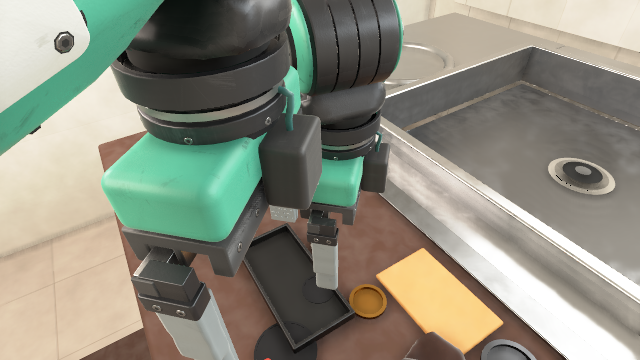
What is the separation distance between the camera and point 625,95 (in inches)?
53.79

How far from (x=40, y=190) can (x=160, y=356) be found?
66.95 inches

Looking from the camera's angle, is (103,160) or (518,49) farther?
(518,49)

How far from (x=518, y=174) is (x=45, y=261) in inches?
90.05

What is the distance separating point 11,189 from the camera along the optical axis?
182.3 centimetres

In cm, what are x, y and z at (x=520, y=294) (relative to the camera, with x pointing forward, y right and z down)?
(73.8, 40.6, 23.2)

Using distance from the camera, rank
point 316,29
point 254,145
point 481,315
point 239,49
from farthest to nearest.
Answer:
point 481,315 > point 316,29 > point 254,145 > point 239,49

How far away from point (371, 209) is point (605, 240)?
627mm

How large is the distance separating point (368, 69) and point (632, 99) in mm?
1591

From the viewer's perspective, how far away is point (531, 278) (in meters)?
0.780

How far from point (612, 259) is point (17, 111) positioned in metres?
1.183

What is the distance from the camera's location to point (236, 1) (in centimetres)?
11.2

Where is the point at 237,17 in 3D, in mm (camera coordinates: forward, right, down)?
(114, -26, -51)

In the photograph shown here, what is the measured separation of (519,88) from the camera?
1.633 meters

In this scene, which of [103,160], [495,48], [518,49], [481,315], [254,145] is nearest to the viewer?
[254,145]

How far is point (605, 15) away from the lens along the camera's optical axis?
170.9 cm

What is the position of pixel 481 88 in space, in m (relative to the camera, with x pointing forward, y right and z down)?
(1.560, 0.691, -0.392)

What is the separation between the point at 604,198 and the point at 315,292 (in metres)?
0.930

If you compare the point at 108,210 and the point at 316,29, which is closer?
the point at 316,29

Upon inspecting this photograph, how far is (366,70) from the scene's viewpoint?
0.819 feet

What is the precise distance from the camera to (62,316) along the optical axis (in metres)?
1.694

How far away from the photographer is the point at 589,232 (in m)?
0.988
